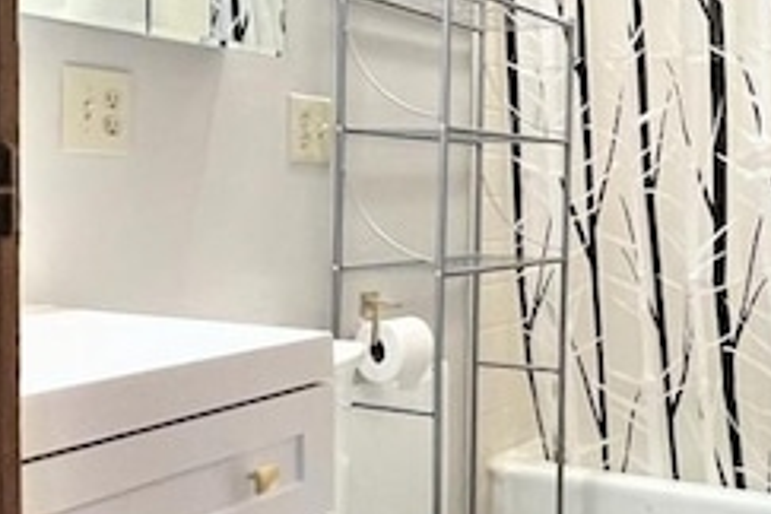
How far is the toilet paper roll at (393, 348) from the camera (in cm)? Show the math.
Edges: (353, 354), (434, 354)
Actual span: about 14.4 cm
Span in pixels = 434 - 353 = 81 px
Focal length: about 1060 px
Depth = focal length * actual span / span in pixels = 1060 * 14.4 / 81 = 188.4 cm
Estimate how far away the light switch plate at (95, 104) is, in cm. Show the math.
Edges: (94, 66), (94, 153)
Actual span: about 12.4 cm
Span in pixels = 153 - 66 = 87 px
Depth = focal length * actual span / span in pixels = 1060 * 12.4 / 87 = 151.1 cm
